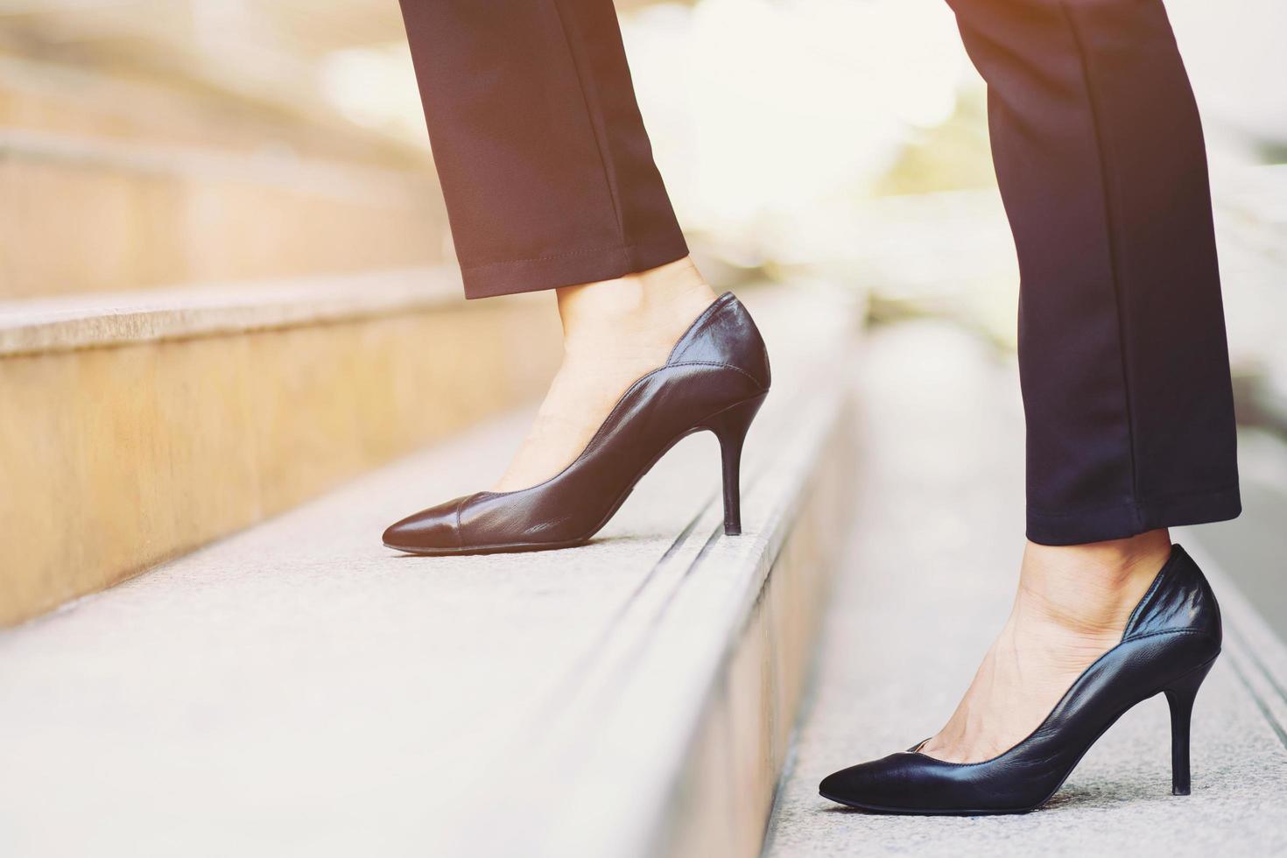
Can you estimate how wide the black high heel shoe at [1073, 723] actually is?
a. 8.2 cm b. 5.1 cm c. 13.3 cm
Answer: a.
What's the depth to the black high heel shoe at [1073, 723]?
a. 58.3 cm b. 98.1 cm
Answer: b.
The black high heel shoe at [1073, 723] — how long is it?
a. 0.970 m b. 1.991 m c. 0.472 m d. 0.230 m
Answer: d.
